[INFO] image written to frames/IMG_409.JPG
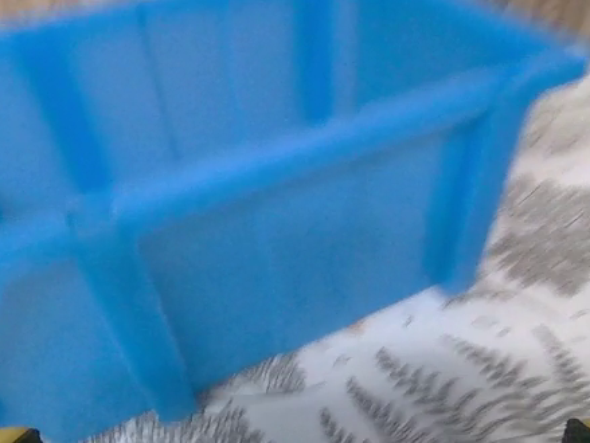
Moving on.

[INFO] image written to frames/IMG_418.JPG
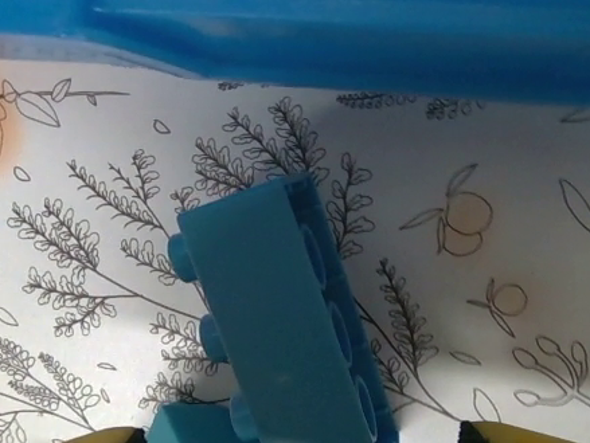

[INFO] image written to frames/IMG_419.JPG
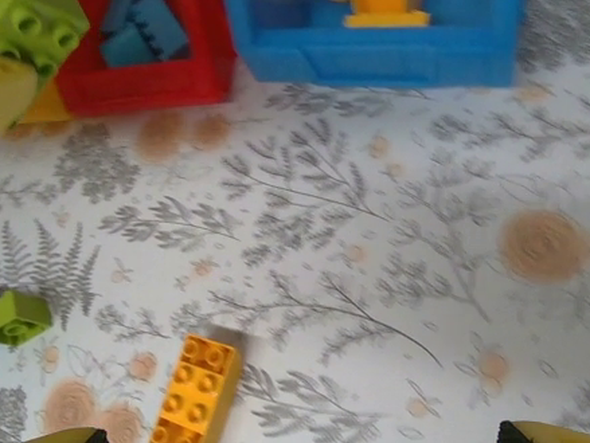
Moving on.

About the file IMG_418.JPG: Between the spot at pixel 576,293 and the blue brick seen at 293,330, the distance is 62 mm.
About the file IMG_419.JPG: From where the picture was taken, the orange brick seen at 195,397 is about 275 mm away.
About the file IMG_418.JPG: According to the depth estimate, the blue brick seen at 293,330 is 85 mm from the camera.
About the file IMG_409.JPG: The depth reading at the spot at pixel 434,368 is 219 mm.
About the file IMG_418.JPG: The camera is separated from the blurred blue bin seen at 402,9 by 54 mm.
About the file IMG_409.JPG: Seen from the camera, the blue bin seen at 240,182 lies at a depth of 146 mm.
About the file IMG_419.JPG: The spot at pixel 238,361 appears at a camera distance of 285 mm.
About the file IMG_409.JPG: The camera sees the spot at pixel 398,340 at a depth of 230 mm.
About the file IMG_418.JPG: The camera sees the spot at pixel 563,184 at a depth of 105 mm.
